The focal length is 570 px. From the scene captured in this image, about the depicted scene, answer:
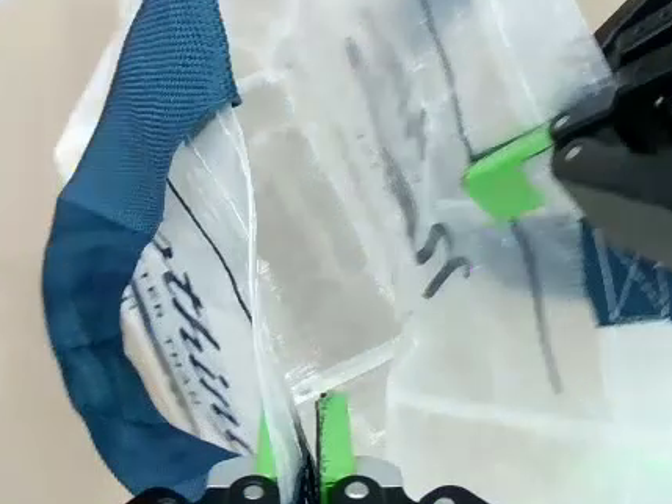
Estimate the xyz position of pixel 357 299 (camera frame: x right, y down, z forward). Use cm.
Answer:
(1.6, 3.4, 39.9)

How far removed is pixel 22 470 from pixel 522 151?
14.90 inches

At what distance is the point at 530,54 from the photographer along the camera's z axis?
14.7cm

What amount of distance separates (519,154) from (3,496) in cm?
39.7

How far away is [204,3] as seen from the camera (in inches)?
4.04

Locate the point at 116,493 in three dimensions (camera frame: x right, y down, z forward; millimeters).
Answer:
(-155, 173, 358)

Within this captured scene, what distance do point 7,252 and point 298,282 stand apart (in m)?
0.206

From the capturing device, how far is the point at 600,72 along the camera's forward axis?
0.136 meters

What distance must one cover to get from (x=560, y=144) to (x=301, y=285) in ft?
0.886

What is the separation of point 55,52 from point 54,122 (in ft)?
0.177

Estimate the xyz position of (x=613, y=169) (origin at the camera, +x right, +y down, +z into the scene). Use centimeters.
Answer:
(6.5, -1.9, 12.2)

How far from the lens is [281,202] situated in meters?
0.389

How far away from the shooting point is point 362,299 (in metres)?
0.399

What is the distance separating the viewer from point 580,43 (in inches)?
5.30

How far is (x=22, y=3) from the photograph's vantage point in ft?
1.146

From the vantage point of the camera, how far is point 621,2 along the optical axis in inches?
21.20

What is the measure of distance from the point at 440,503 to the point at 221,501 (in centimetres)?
4.1

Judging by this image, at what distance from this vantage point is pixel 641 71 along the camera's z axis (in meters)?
0.122
